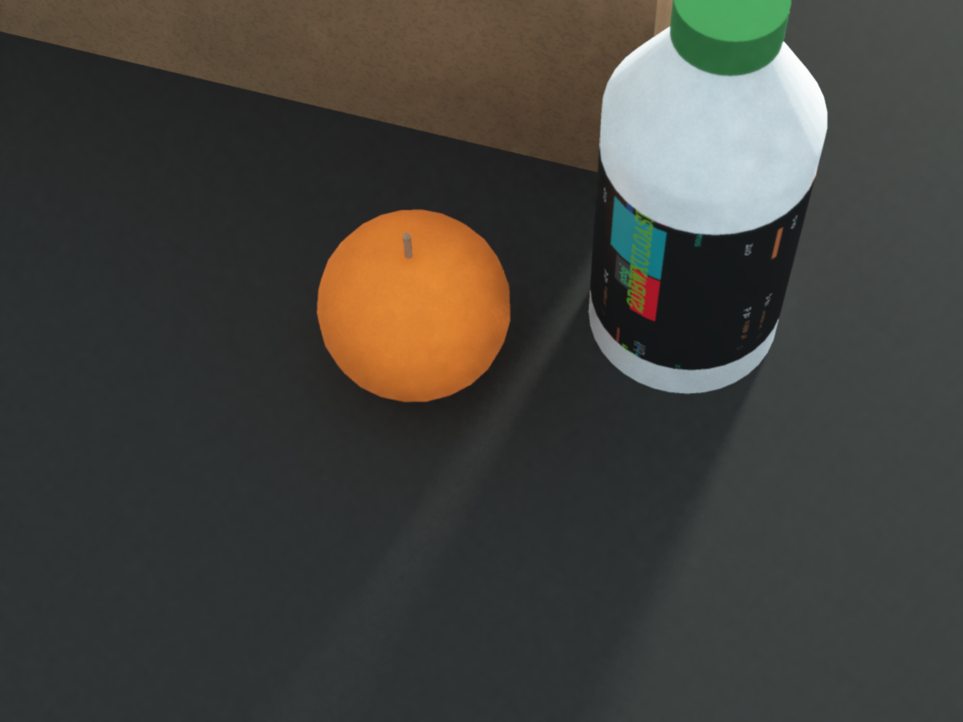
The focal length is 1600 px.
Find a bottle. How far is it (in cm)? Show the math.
Position in the image: (702, 194)
Edges: (596, 187), (808, 201)
Apparent size = √((808 - 596)² + (201 - 187)²) = 212 px
Physical size ≈ 6.1 cm
Distance = focal length × physical size / apparent size = 1600 × 6.1 / 212 = 46.0 cm
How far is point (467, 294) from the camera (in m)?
0.48
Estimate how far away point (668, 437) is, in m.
0.51
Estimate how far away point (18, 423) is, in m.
0.52
